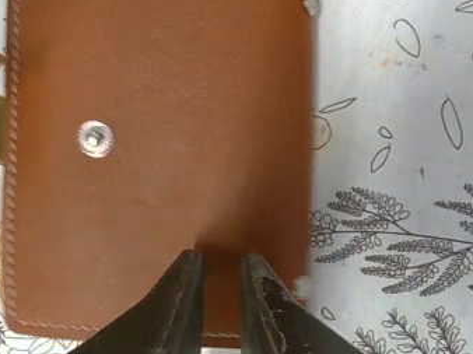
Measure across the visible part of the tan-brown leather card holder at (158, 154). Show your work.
Actual size ≈ 7.8 cm
Opposite edges: (6, 133), (310, 141)
Size in pixels = √((310 - 6)² + (141 - 133)²) = 304 px
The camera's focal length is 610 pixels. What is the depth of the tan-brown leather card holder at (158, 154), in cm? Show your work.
Distance = focal length × actual size / size in pixels = 610 × 7.8 / 304 = 15.7 cm
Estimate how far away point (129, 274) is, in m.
0.156
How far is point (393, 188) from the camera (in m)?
0.156
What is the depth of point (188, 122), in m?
0.152
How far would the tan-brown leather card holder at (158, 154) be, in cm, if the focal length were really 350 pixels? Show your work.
Distance = focal length × actual size / size in pixels = 350 × 7.8 / 304 = 9.0 cm
